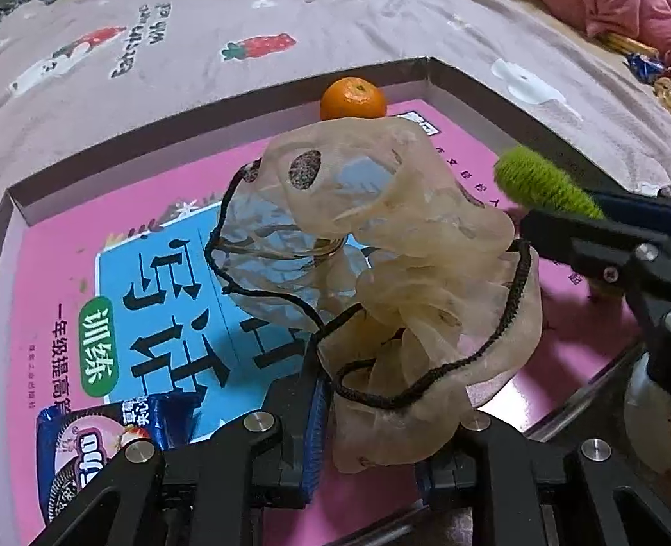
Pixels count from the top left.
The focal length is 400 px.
small round orange tangerine in frame - 1
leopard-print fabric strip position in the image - leopard-print fabric strip not visible
camera-to-spot at pixel x=316, y=114 distance - 23.8 centimeters
